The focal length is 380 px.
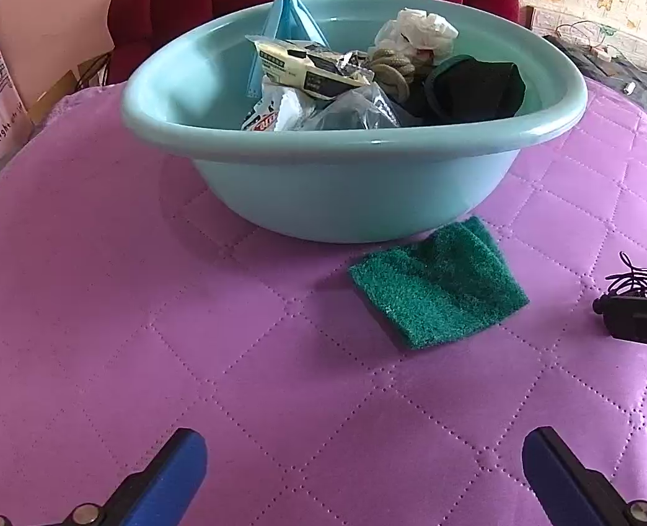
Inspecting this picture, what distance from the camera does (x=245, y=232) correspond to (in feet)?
0.758

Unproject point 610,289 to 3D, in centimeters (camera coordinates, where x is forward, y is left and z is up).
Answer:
(17.2, -16.2, -0.9)

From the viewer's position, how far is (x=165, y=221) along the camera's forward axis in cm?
24.5

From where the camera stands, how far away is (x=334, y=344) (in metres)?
0.179

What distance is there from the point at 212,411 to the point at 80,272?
0.146m

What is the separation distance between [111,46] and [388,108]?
138.4 centimetres

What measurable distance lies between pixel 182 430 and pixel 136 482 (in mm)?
26

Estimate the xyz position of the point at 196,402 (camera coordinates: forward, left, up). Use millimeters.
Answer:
(166, 62, -64)

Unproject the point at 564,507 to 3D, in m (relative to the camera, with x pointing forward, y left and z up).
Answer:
(0.066, -0.060, -0.059)

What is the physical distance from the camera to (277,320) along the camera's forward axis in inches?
7.51

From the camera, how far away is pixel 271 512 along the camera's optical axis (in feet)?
0.435

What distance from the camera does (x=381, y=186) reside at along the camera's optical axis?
0.154 meters

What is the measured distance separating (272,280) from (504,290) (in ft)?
0.398

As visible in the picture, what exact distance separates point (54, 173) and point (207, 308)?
0.265 metres

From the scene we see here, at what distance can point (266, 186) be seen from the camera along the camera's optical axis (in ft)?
0.539

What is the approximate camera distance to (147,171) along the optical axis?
283 millimetres

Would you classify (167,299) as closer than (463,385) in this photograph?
No

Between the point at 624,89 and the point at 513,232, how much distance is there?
112.5 cm

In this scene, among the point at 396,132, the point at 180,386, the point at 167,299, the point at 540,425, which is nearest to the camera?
the point at 396,132

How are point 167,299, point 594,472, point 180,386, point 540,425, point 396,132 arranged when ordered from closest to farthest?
point 594,472 < point 396,132 < point 540,425 < point 180,386 < point 167,299

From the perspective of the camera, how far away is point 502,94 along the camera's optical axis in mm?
203

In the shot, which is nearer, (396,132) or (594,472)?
(594,472)

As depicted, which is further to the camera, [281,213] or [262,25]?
[262,25]
